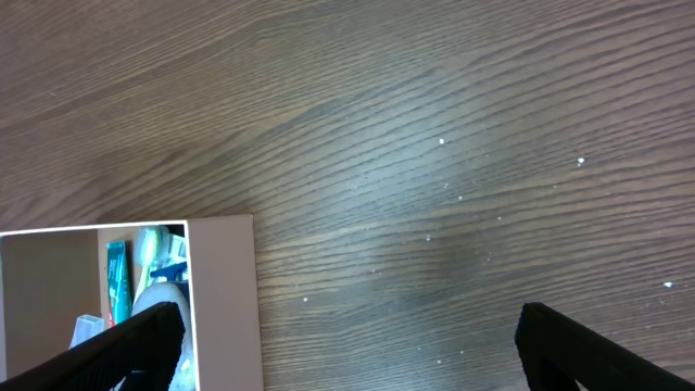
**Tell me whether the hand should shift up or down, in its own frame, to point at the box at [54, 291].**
down

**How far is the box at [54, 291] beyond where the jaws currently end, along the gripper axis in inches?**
7.8

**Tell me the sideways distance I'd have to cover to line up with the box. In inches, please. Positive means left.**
+11.3

